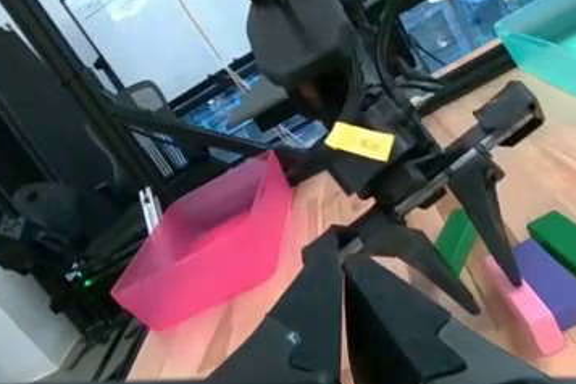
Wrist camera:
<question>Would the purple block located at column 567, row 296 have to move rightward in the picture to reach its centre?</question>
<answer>no</answer>
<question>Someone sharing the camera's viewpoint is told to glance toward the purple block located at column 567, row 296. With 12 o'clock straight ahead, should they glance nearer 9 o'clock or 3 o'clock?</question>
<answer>3 o'clock</answer>
